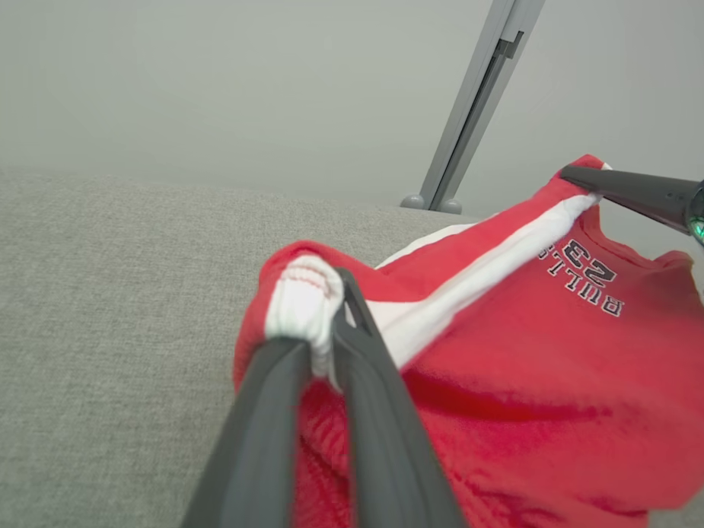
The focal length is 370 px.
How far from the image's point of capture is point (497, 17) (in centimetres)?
49.4

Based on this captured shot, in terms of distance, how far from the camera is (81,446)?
0.407 ft

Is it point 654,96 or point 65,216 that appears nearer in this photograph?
point 65,216

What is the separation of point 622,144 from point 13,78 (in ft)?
3.04

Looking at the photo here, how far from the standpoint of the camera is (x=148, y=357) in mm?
156

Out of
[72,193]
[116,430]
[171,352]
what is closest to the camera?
[116,430]

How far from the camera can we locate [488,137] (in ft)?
1.98

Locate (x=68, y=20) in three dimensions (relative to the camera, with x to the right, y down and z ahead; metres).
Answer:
(-0.351, -0.303, 0.426)

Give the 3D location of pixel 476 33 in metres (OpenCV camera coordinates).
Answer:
(0.167, -0.310, 0.500)

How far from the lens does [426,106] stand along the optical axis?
0.56 meters

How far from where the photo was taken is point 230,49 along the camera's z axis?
473mm

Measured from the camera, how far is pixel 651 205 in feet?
0.73

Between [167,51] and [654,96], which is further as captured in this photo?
[654,96]

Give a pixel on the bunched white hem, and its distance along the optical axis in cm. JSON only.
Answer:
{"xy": [305, 307], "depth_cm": 8.0}

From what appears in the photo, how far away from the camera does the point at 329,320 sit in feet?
0.27

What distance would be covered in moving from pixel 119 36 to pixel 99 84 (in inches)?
2.94

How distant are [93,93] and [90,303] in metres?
0.46

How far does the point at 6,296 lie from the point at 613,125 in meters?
0.77
